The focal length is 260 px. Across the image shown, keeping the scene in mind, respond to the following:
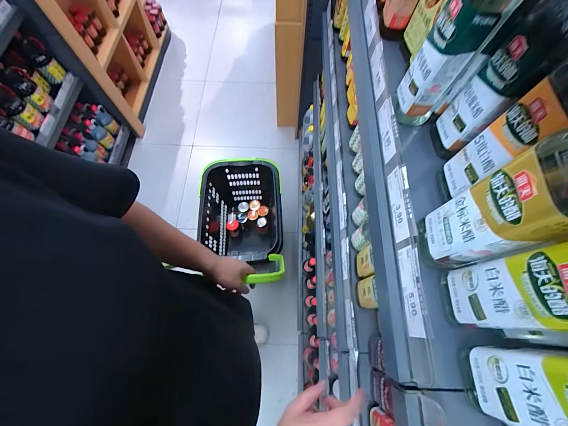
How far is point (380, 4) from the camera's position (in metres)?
0.50

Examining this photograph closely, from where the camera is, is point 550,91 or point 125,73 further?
point 125,73

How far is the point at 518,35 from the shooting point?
26.7 cm

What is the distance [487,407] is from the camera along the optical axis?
0.25 metres

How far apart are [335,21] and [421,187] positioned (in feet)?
2.94

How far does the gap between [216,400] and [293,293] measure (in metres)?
1.11

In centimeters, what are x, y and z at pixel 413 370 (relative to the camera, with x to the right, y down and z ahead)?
(14.3, 17.4, 28.6)

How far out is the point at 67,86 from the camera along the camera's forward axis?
4.686 feet

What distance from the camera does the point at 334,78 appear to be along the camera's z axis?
0.89 m

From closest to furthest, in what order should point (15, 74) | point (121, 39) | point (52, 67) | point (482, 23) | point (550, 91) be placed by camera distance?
point (550, 91) → point (482, 23) → point (15, 74) → point (52, 67) → point (121, 39)

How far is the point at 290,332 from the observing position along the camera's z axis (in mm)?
1406

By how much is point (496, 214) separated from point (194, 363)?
0.45 metres

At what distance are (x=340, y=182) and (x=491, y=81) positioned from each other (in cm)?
44.7

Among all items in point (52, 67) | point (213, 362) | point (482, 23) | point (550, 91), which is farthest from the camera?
point (52, 67)

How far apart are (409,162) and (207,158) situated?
70.06 inches

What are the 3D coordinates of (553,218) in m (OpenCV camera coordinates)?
(0.191, 0.004, 0.184)

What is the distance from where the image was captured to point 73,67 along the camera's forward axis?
1.45m

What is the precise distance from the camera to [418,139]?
0.42m

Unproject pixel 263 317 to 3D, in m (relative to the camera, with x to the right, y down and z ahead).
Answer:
(-0.115, 0.586, 1.449)

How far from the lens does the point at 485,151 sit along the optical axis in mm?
293

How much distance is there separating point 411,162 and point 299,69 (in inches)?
56.76

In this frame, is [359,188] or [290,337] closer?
[359,188]

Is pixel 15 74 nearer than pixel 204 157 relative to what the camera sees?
Yes
